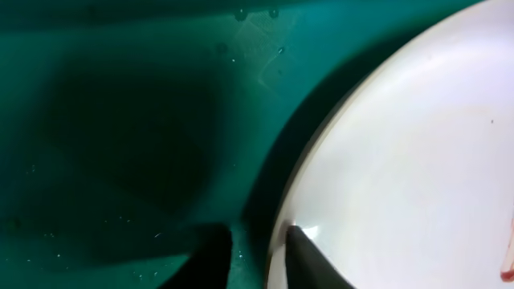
The white plate located at [398, 201] sits 0.066 meters from the gripper's fingertips.
